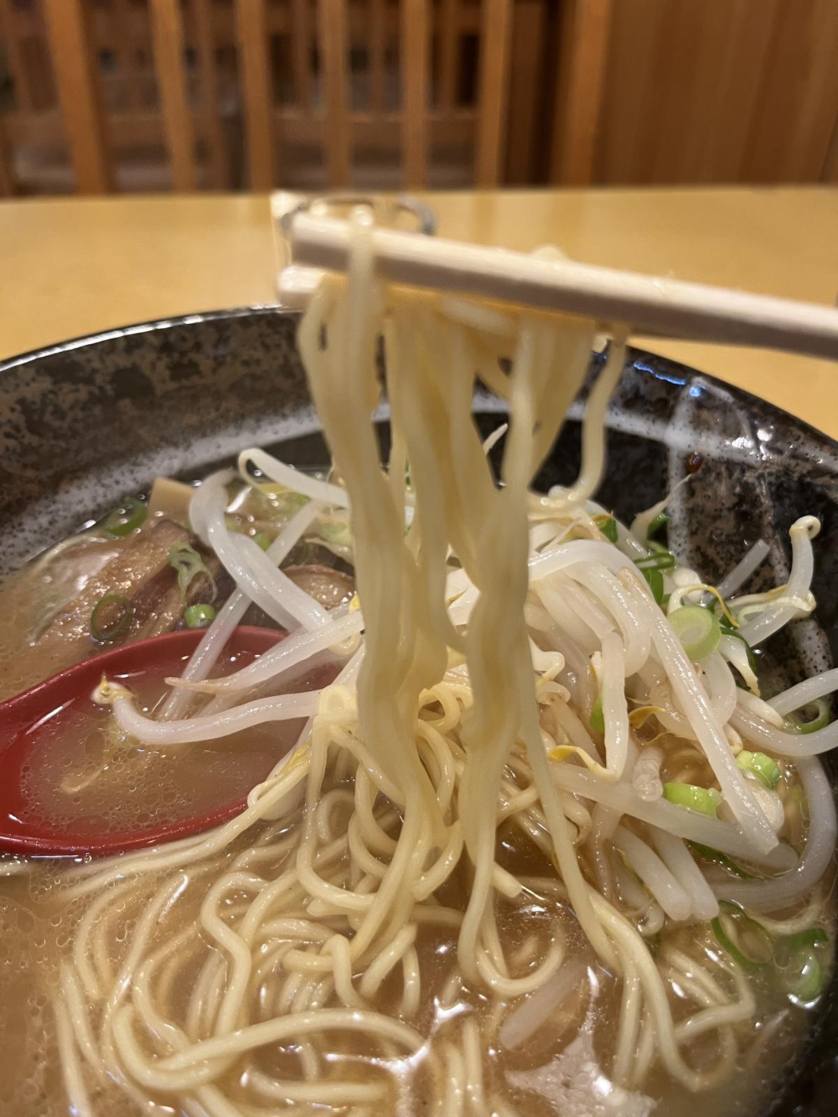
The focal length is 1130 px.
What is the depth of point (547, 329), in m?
0.180
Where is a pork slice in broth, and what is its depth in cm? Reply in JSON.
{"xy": [140, 590], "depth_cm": 28.3}
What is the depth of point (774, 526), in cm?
26.0
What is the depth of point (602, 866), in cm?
22.7
